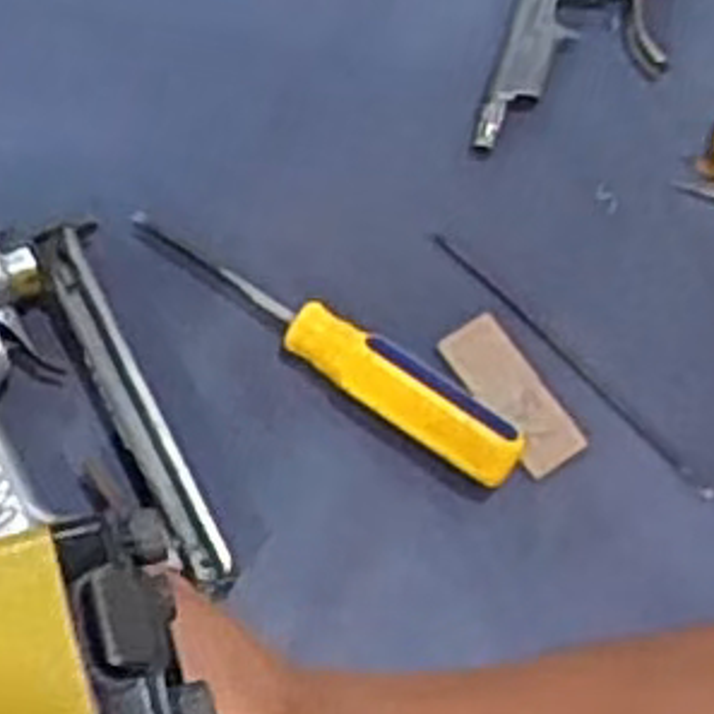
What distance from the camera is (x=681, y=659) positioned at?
0.378 meters

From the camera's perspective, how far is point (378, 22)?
0.687 metres

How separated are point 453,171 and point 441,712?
393mm

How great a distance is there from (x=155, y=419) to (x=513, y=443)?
154 millimetres

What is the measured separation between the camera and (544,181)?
0.671 meters

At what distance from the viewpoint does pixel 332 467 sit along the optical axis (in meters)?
0.620

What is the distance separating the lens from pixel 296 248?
64.8cm

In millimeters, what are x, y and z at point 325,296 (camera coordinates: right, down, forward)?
(-15, -28, 648)

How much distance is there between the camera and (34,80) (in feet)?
2.192

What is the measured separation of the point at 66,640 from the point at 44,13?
55.3 centimetres

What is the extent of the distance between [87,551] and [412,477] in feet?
1.389

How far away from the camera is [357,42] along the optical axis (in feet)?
2.243

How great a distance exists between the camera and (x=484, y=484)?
0.613m

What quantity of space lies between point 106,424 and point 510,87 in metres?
0.250

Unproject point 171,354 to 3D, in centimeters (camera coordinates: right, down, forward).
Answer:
(-8.4, -0.1, 62.7)

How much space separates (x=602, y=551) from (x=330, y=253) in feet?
0.591

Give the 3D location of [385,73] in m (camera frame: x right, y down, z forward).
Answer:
(0.013, -0.136, 0.677)

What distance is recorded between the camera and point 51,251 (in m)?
0.616
